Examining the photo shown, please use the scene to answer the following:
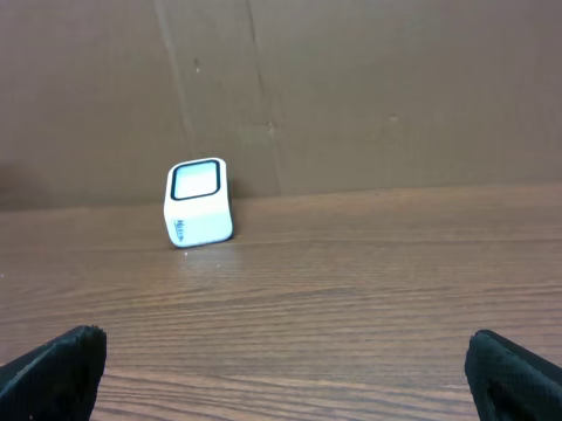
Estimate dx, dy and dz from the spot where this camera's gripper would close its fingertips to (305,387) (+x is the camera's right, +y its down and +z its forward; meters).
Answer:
(0.018, 0.106, 0.205)

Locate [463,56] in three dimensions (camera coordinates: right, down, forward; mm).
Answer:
(247, -209, 507)

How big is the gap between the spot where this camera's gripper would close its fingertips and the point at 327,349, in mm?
256

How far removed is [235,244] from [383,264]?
0.200 meters

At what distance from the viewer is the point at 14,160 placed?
2.438 ft

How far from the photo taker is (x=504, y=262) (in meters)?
0.401

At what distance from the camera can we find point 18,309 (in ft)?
1.500

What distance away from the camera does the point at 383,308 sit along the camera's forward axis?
1.202ft

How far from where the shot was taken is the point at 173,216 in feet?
1.654

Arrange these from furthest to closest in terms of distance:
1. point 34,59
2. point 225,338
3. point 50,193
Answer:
point 50,193 > point 34,59 > point 225,338

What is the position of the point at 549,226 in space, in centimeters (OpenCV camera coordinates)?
(32.4, 1.9, 44.8)

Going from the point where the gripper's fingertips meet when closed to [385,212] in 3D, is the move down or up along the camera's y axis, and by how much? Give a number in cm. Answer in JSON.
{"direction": "up", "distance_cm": 3.2}

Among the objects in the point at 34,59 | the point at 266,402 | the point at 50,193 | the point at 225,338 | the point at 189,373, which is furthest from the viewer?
the point at 50,193

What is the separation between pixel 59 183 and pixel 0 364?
450 millimetres

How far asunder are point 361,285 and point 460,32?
362mm

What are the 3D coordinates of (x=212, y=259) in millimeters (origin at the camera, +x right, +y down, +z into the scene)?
(-89, 63, 498)

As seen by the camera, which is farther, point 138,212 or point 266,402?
point 138,212

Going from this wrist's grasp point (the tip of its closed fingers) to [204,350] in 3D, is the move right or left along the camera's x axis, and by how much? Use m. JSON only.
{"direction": "left", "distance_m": 0.072}

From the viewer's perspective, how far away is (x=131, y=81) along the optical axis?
617mm

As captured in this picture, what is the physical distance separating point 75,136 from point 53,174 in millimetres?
108

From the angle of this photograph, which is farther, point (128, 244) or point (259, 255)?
point (128, 244)

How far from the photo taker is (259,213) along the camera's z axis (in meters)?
0.599

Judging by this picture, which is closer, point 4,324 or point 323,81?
point 4,324

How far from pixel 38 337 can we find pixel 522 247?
53.7 centimetres

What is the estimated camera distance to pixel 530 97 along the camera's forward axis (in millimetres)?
513

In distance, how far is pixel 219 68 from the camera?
0.579m

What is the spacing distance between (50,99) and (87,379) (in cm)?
71.5
